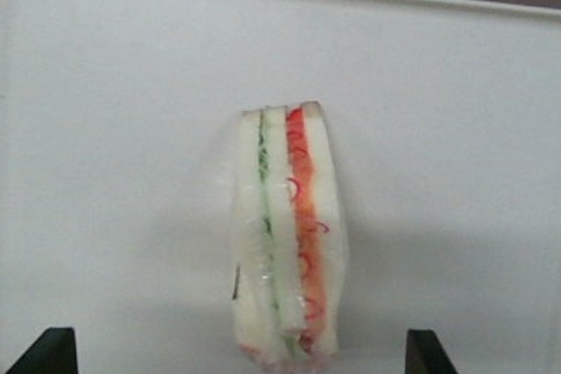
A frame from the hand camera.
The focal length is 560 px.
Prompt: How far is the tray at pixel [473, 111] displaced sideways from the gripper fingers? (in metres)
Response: Something like 0.126 metres to the right.

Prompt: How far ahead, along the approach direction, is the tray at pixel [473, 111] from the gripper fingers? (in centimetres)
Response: Roughly 18.2 centimetres.

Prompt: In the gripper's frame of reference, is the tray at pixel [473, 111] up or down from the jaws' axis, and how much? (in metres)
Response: Move the gripper 0.051 metres up.

